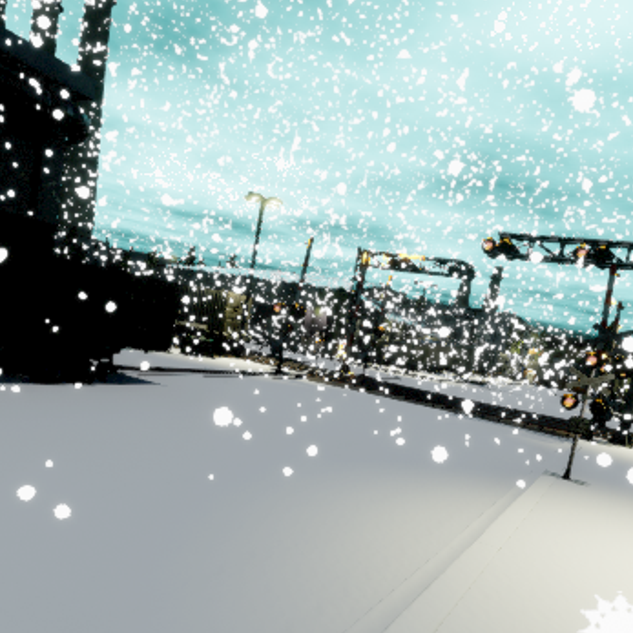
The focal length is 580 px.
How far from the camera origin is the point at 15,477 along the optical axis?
807 cm

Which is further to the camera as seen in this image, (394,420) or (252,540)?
(394,420)

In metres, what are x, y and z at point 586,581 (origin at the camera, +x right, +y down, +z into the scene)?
(3.50, 3.46, 7.19)

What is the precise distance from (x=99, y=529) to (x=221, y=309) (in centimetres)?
3204

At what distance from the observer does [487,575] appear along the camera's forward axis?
6.75 meters

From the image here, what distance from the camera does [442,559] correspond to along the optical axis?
757 cm

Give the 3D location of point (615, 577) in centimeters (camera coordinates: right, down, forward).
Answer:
(408, 358, 757)

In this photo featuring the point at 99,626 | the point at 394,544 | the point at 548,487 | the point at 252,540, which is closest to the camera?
the point at 99,626

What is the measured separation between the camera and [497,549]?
7771 mm

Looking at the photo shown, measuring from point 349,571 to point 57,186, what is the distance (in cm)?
2184

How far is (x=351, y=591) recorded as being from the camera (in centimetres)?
620

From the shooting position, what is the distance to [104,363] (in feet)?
60.0

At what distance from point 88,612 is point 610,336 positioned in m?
25.3

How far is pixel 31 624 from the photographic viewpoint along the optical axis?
4.44 m

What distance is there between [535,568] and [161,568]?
4.83 m

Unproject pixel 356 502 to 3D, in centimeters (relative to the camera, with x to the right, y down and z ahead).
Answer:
(71, 333, 991)

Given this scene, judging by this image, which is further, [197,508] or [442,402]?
[442,402]

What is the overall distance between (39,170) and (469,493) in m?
20.1

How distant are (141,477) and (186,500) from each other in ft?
3.98

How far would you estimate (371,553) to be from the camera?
296 inches

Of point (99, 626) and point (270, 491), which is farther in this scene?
point (270, 491)

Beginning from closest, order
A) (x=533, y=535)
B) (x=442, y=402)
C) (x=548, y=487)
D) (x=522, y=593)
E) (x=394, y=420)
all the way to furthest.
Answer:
(x=522, y=593)
(x=533, y=535)
(x=548, y=487)
(x=394, y=420)
(x=442, y=402)

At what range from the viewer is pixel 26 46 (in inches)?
859
